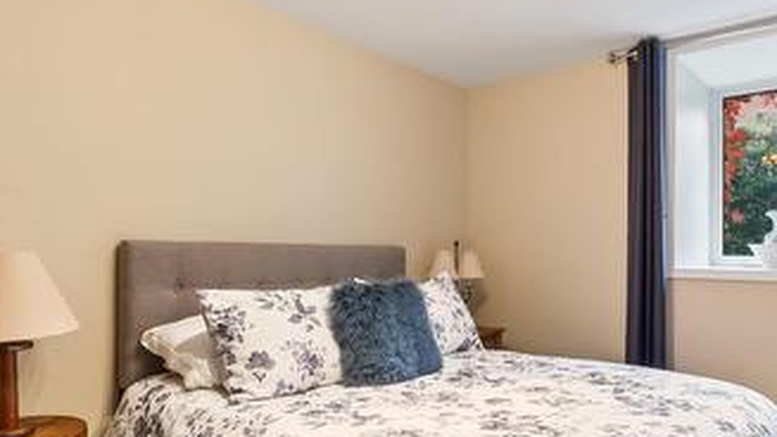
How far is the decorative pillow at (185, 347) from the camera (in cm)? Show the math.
Opposite edges: (170, 322), (190, 389)
True size ≈ 25.3 cm
Apparent size = √((190 - 170)² + (389 - 322)²) = 70 px
Focal length ≈ 560 px
Depth = focal length × true size / apparent size = 560 × 25.3 / 70 = 202.4 cm
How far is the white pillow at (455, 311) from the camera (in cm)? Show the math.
Opposite edges: (437, 277), (462, 351)
True size ≈ 36.7 cm
Apparent size = √((462 - 437)² + (351 - 277)²) = 78 px
Depth = focal length × true size / apparent size = 560 × 36.7 / 78 = 263.5 cm
